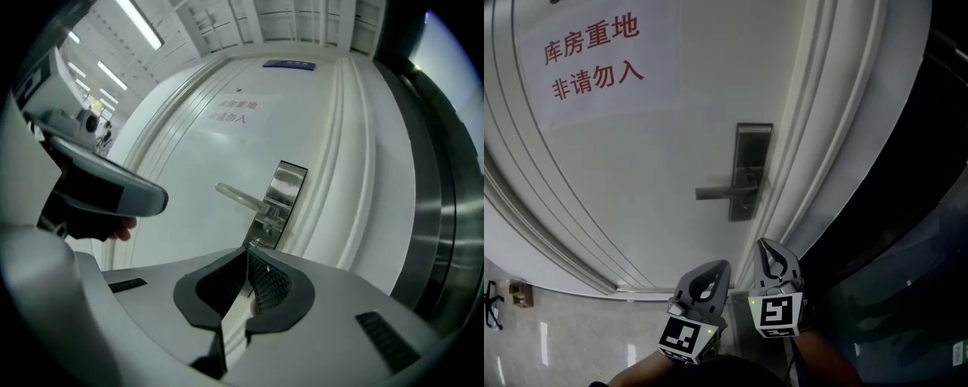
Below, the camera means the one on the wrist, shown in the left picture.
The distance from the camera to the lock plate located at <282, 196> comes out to 24.5 centimetres.
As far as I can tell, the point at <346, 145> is 20.1 centimetres from the camera.
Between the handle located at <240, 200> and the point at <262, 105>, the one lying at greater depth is the point at <262, 105>.
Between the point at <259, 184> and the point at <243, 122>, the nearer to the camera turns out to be the point at <259, 184>.
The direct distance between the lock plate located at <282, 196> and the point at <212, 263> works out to 20.7 centimetres.
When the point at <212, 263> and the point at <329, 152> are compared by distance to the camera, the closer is the point at <212, 263>.
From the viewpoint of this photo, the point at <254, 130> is 32.6 centimetres away.
